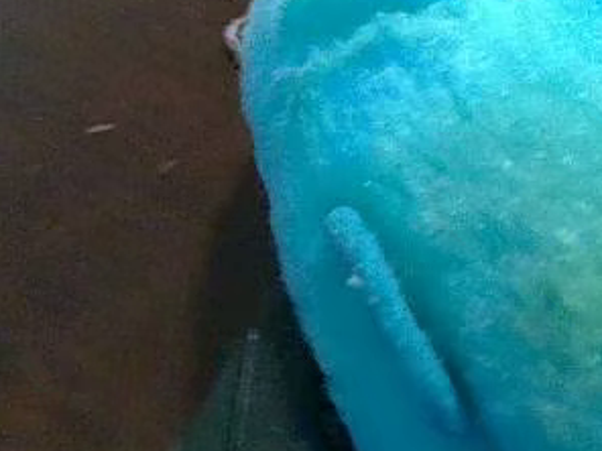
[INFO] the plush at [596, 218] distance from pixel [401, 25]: 2.3 cm
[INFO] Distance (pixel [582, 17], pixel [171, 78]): 8.2 cm
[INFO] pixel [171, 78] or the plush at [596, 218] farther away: pixel [171, 78]
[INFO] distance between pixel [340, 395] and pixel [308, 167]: 1.9 cm
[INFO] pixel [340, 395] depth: 6.7 cm
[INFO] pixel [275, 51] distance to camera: 7.5 cm
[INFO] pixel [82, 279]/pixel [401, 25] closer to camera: pixel [401, 25]
